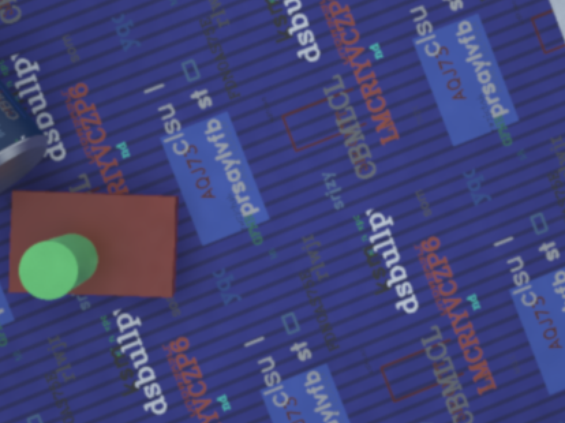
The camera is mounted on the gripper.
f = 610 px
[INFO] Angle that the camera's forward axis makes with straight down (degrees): 5
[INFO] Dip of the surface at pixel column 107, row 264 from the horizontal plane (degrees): 0
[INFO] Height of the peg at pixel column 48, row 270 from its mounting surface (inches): 2
